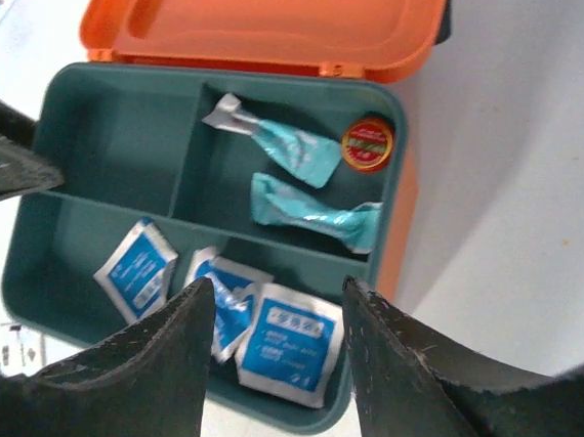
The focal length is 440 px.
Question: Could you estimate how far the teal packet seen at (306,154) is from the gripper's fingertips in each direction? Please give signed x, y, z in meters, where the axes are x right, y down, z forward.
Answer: 0.014, -0.057, 0.066

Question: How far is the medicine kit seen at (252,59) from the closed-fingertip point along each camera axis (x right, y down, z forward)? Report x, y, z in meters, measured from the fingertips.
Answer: -0.013, -0.108, 0.078

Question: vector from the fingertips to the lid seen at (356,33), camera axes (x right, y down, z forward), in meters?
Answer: 0.039, -0.118, 0.070

